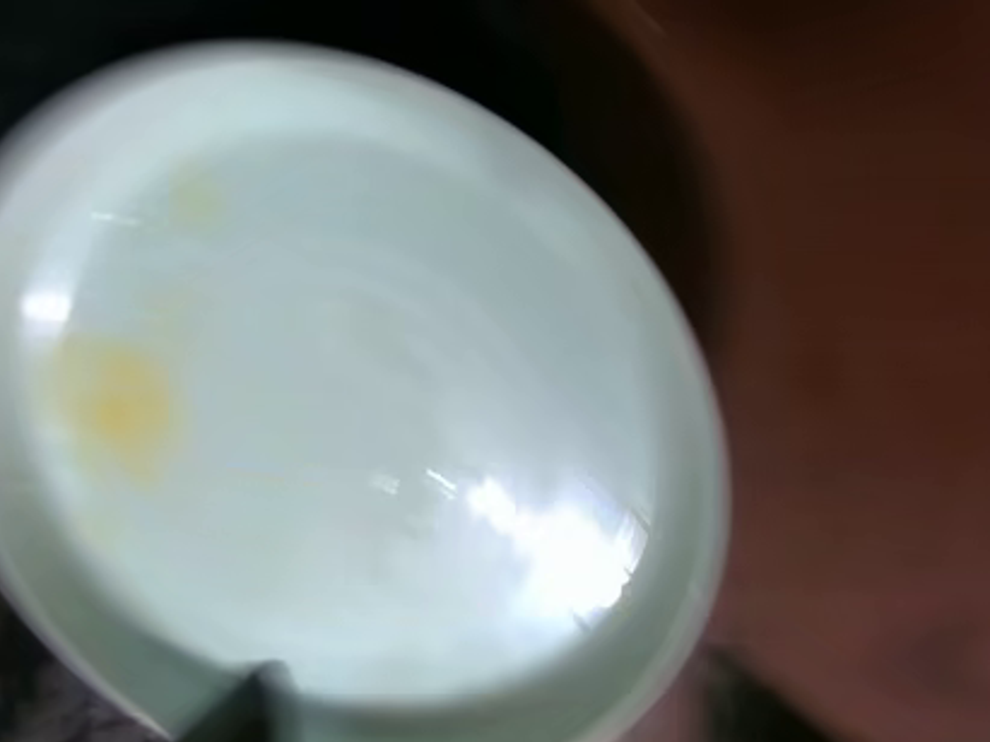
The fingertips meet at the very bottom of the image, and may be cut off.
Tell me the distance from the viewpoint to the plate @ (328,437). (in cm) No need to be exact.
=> 20cm
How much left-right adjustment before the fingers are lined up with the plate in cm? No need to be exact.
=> Left: 4cm
